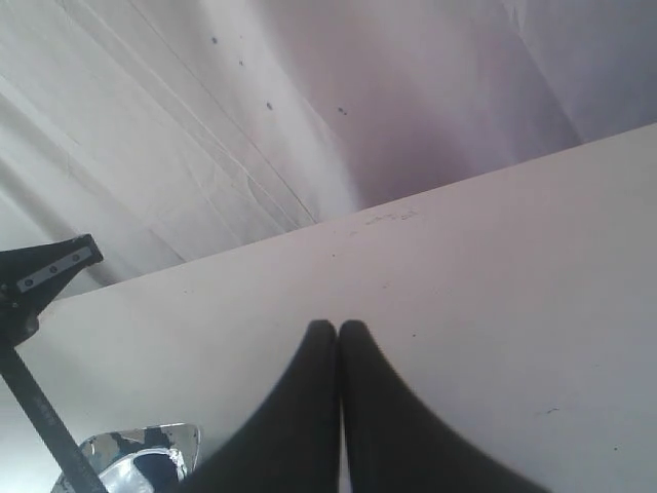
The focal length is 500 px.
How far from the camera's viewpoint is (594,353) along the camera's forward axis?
0.296 meters

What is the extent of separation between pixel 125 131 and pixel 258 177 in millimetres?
252

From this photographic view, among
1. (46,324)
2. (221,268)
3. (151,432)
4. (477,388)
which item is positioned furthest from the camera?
(46,324)

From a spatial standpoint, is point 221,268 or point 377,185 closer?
point 377,185

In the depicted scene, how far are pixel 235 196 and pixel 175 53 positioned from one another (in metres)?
0.251

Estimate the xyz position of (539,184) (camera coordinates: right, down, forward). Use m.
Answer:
(0.190, -0.035, 0.456)

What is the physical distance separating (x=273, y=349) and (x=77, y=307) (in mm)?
747

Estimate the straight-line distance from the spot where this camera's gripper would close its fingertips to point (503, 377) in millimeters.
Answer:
237

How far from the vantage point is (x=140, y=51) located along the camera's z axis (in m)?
0.709

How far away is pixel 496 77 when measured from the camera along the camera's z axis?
509 mm

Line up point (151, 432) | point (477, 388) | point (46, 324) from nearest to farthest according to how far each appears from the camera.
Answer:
1. point (477, 388)
2. point (151, 432)
3. point (46, 324)

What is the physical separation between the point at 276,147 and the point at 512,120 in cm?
32.7

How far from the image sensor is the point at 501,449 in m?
0.286

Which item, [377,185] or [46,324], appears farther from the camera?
[46,324]

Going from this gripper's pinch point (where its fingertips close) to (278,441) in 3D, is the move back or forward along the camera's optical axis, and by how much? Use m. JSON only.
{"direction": "back", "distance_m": 0.050}

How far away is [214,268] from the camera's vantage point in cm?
78.7

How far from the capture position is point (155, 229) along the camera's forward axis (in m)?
1.033

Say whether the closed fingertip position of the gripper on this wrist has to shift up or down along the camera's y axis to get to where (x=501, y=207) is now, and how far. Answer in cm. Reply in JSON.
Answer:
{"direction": "up", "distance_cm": 4.8}

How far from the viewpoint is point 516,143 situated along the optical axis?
1.805 feet

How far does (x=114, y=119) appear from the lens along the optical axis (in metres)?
0.843

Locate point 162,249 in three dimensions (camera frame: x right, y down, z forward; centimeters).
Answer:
(-34.9, 5.4, 107.5)

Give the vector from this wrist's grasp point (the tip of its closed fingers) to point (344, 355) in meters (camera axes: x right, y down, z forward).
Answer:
(0.002, -0.009, -0.024)

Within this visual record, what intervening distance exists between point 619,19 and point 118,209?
3.004ft

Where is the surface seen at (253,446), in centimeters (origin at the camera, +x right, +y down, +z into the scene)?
(-1.0, 3.0, 6.9)

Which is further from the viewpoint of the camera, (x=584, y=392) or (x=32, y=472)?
(x=32, y=472)

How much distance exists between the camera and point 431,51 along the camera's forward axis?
0.519 meters

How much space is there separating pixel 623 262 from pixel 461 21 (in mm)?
273
